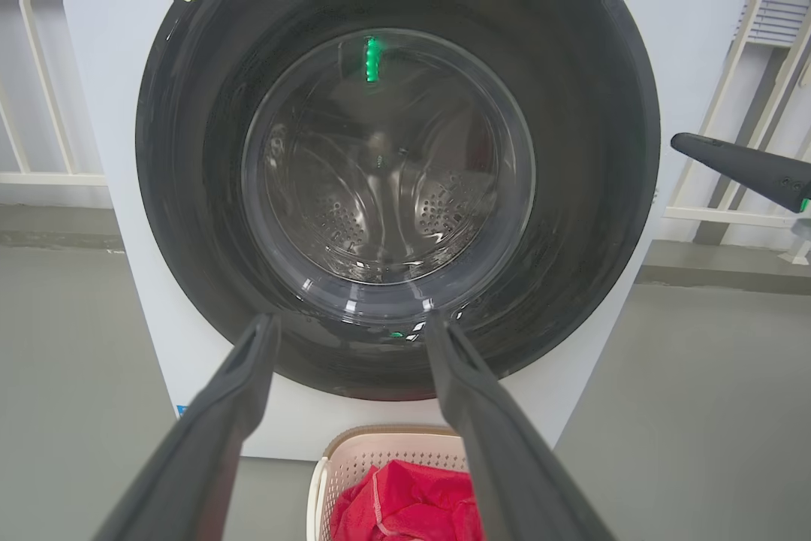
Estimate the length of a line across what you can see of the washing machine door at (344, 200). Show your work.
Physical size ≈ 47.3 cm
Endpoints: (143, 200), (652, 200)
Size in the image = 652 - 143 = 509 px
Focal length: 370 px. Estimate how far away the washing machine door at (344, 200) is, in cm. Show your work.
Distance from the camera = focal length * physical size / size in the image = 370 * 47.3 / 509 = 34.4 cm
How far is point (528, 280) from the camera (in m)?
0.378
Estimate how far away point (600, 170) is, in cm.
31.7
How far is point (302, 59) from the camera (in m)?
0.329
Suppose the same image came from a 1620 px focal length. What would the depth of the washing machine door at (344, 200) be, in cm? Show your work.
Distance from the camera = focal length * physical size / size in the image = 1620 * 47.3 / 509 = 150.5 cm
